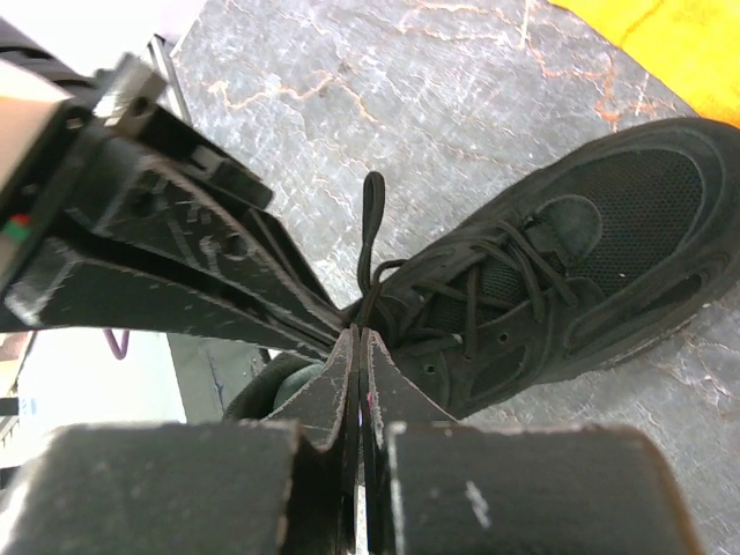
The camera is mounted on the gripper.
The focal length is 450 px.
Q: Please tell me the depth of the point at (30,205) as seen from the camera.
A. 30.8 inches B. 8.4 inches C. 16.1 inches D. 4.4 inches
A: D. 4.4 inches
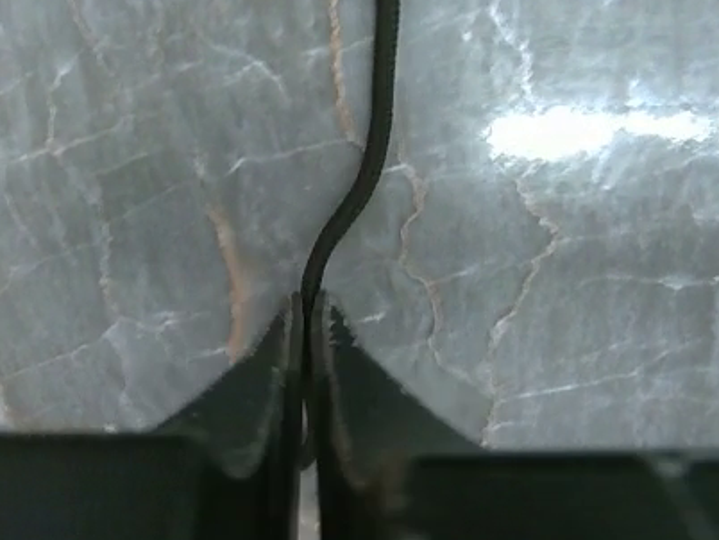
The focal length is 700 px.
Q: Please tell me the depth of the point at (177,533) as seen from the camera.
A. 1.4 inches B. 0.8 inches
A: A. 1.4 inches
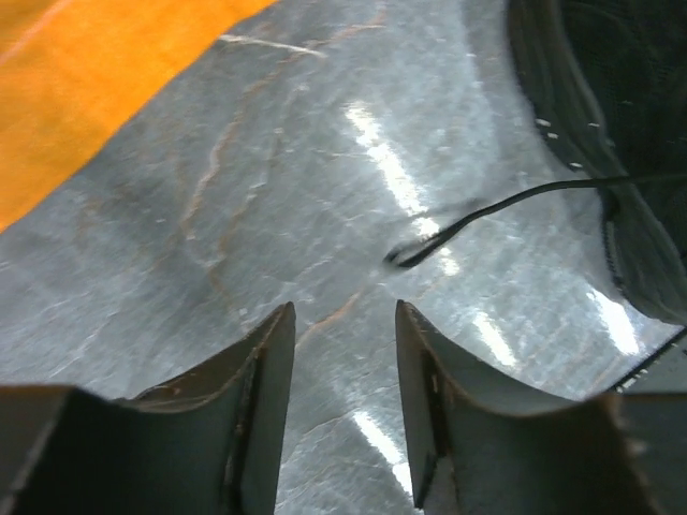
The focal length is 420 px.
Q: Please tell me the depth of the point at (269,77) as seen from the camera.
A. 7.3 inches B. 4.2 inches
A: A. 7.3 inches
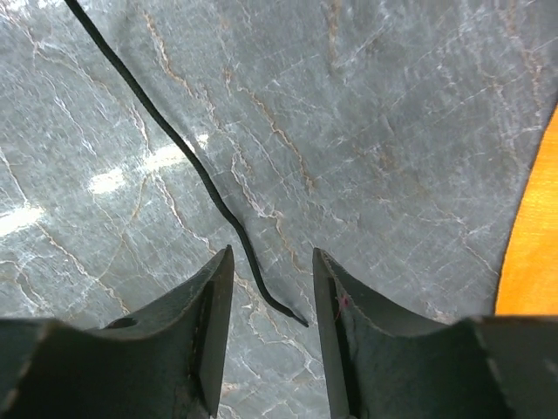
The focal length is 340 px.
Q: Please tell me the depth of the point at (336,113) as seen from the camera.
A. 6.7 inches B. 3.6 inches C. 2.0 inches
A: A. 6.7 inches
